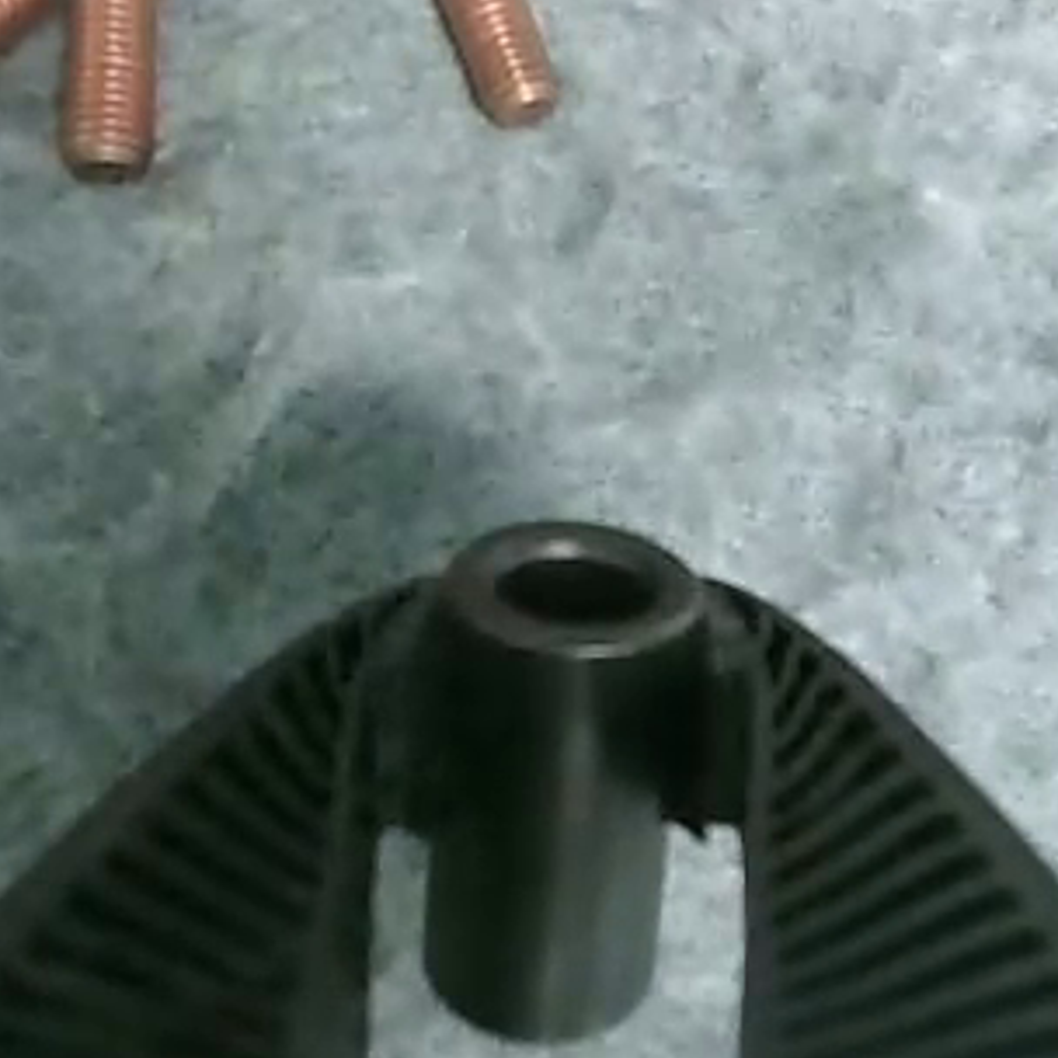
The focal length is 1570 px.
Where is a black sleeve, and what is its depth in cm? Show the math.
Location: (548, 812)
Edges: (545, 1043), (592, 527)
Apparent size = sqrt((592 - 545)**2 + (1043 - 527)**2) = 518 px
True size ~ 3.8 cm
Depth = focal length * true size / apparent size = 1570 * 3.8 / 518 = 11.5 cm
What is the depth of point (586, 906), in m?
0.113
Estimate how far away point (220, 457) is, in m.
0.163
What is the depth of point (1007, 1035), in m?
0.080
